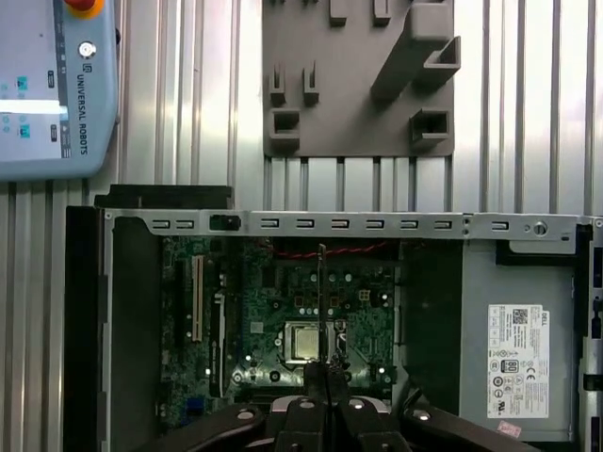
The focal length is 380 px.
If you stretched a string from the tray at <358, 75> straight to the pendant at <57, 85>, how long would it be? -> Estimated: 30.8 cm.
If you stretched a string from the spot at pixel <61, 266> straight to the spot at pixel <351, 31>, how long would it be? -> Estimated: 40.6 cm.
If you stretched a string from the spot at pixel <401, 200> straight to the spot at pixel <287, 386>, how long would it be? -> Estimated: 23.4 cm.
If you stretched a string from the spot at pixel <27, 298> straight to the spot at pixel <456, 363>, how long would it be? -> Estimated: 43.4 cm.
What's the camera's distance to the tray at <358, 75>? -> Around 40.2 cm.
